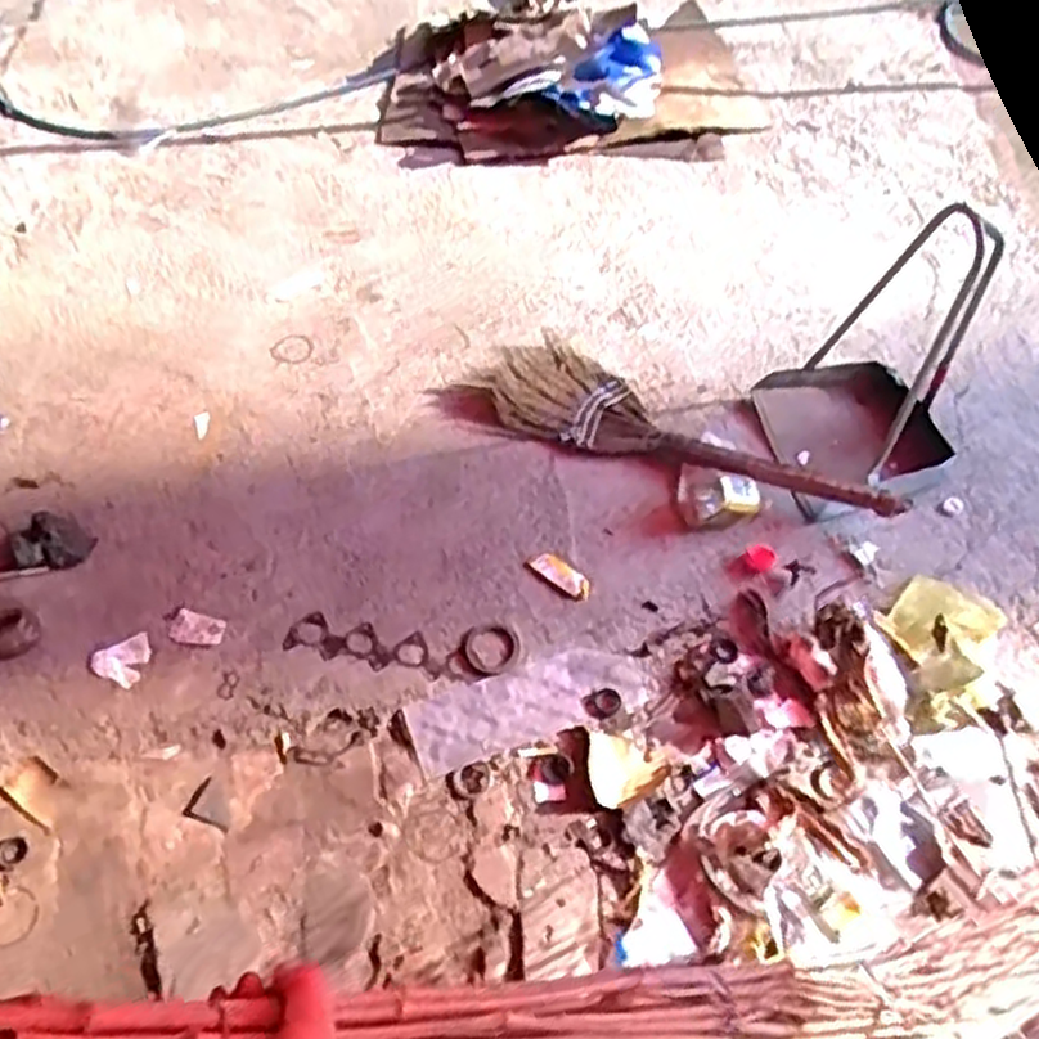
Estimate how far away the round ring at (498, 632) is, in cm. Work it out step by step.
Endpoints: (461, 649), (523, 649)
Actual size ≈ 10.5 cm
Size in pixels = 523 − 461 = 62 px
Focal length ≈ 970 px
Depth = focal length × actual size ÷ size in pixels = 970 × 10.5 ÷ 62 = 164.3 cm
